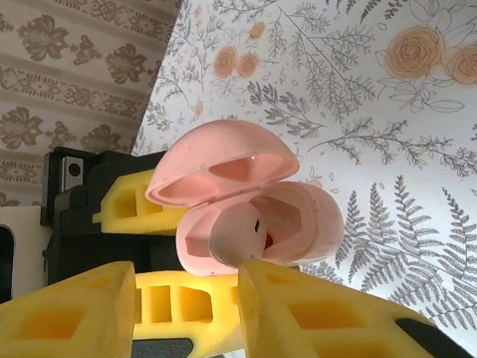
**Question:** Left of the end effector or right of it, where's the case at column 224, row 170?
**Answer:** Right

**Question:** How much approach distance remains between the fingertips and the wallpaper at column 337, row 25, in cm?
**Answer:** 28.1 centimetres

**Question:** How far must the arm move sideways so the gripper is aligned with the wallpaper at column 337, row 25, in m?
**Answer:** Right 0.139 metres

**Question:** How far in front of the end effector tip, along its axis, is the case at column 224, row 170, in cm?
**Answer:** 2.0 centimetres

